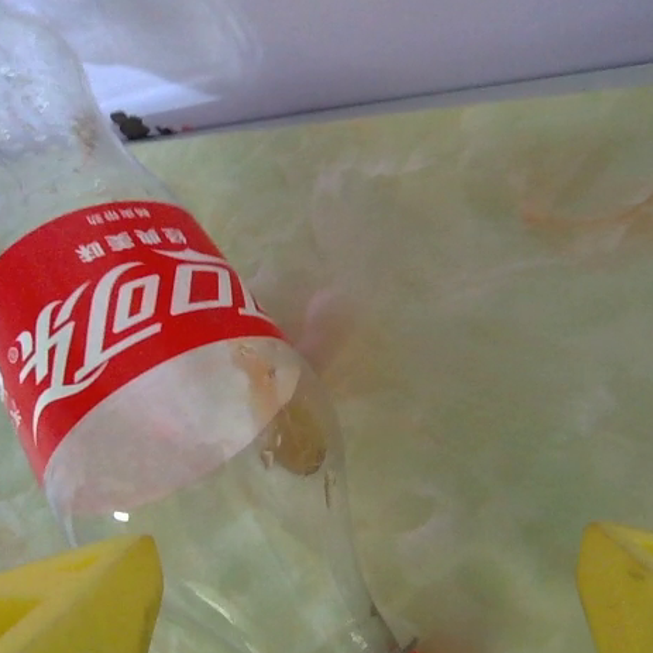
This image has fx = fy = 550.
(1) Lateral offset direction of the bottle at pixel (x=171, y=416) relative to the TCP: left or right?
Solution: Left.
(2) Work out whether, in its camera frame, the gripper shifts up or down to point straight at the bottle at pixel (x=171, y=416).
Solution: Up.
